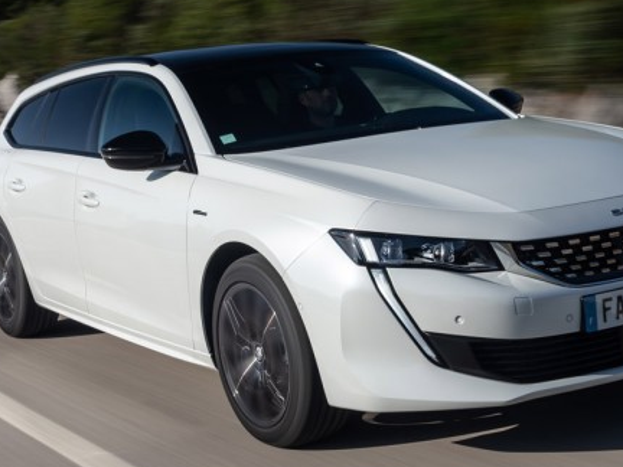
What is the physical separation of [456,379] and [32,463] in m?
1.70

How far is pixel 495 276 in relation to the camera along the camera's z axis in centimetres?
409

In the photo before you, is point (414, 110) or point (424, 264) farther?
point (414, 110)

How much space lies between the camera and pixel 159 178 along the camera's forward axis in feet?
17.5

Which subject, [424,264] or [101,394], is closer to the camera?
[424,264]

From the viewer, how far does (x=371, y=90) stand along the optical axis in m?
5.79

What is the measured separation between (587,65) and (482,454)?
191 inches

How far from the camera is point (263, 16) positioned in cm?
1370

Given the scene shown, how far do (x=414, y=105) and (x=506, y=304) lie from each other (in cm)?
190

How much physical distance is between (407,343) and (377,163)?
0.81 m

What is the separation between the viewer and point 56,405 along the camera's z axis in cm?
565

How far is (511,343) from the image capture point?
4106 millimetres

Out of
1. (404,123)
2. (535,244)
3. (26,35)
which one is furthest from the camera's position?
(26,35)

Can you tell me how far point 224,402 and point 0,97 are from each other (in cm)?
1496

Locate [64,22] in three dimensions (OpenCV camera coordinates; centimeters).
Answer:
(-364, -311, 1887)

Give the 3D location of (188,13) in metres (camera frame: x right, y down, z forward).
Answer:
(-1.44, -2.56, 14.99)

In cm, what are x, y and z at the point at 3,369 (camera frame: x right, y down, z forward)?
(-154, 68, 647)

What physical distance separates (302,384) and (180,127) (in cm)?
143

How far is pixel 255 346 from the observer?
15.5ft

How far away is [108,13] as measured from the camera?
17007mm

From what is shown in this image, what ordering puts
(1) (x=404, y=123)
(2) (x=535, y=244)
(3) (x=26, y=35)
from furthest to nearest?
(3) (x=26, y=35), (1) (x=404, y=123), (2) (x=535, y=244)

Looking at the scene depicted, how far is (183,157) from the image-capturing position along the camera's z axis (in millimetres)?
5234

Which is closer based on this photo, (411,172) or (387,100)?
(411,172)
